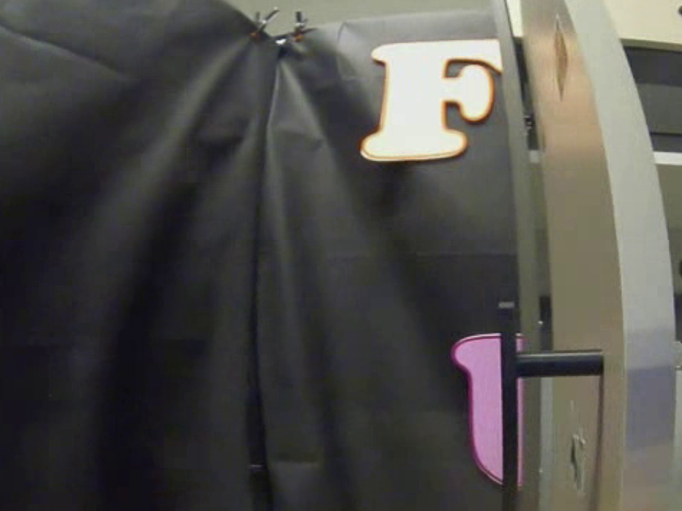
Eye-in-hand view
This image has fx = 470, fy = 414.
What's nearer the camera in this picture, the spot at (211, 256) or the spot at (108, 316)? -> The spot at (108, 316)
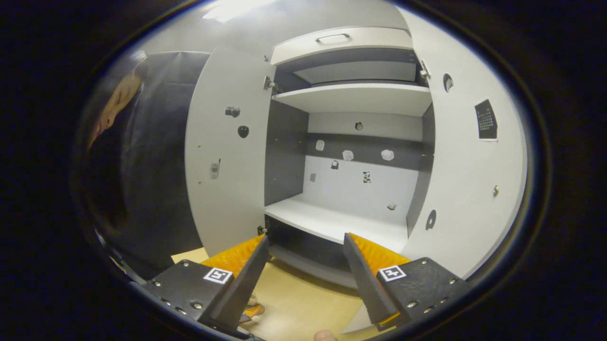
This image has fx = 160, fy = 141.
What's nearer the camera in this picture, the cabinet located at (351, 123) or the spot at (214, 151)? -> The spot at (214, 151)
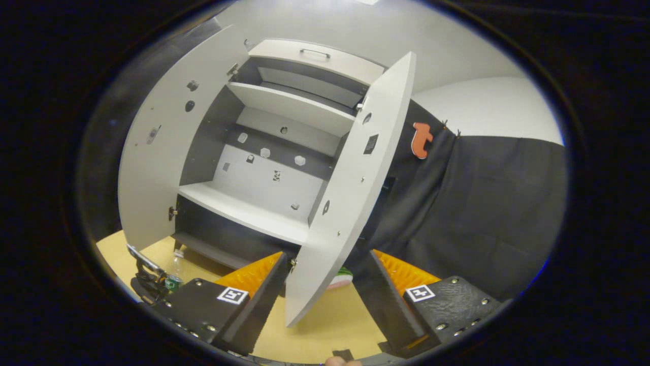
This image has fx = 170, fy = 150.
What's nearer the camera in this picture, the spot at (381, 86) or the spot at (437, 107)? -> The spot at (381, 86)
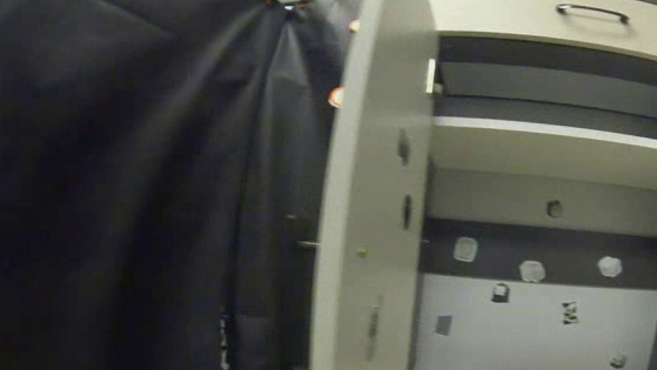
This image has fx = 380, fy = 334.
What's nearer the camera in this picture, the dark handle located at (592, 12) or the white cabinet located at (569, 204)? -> The dark handle
